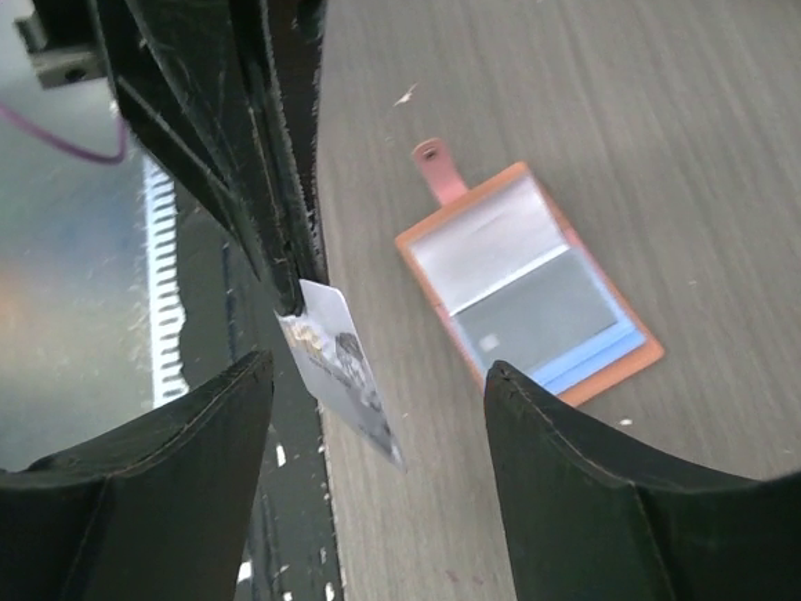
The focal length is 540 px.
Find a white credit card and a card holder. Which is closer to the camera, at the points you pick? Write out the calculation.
White credit card: pixel (321, 336), depth ≈ 15.6 cm
Card holder: pixel (508, 275), depth ≈ 35.2 cm
Compare the depths: 15.6 < 35.2
Closer: white credit card
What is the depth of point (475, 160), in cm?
38.6
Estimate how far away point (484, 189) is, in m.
0.37
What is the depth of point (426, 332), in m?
0.36
